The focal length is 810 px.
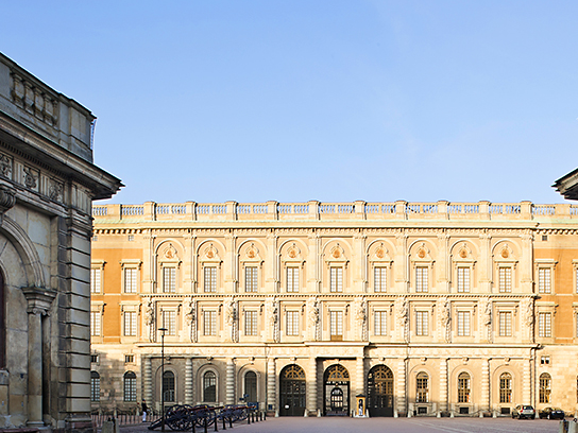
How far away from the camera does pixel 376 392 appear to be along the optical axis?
229ft

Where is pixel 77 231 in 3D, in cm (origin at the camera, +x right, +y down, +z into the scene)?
(-692, 51, 2705)

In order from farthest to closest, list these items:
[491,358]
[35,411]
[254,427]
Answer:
1. [491,358]
2. [254,427]
3. [35,411]

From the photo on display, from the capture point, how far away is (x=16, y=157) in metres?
23.9

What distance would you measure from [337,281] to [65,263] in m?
46.2

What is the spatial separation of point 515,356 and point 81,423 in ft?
164

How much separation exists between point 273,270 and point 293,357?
772 cm

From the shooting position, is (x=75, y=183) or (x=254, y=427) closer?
(x=75, y=183)

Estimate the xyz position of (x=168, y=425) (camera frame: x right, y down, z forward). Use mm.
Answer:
(-6154, 10687, 41747)

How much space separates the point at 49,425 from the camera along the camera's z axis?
24990 mm

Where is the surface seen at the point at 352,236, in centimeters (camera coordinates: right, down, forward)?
(554, 173, 7083)

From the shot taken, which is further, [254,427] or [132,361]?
[132,361]

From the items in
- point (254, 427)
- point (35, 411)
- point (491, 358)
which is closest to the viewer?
point (35, 411)

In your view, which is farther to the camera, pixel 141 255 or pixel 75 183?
pixel 141 255

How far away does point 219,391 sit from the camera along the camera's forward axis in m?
70.1

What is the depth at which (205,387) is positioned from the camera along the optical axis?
70.5m

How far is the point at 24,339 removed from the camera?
24654 millimetres

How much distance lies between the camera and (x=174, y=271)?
71894 millimetres

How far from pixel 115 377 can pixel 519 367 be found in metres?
35.1

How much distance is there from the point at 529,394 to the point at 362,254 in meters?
18.6

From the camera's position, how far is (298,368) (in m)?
70.2

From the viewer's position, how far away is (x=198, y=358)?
231ft

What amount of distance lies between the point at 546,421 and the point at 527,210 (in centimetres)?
1980
